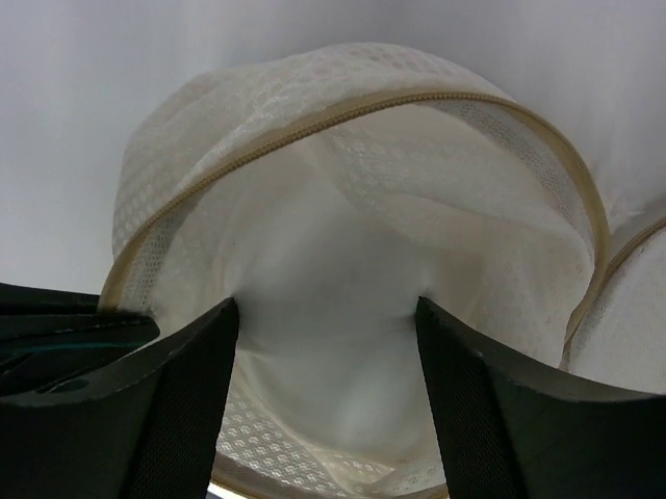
Straight-line range from the fingertips to the bra at column 323, row 239: 3 cm.
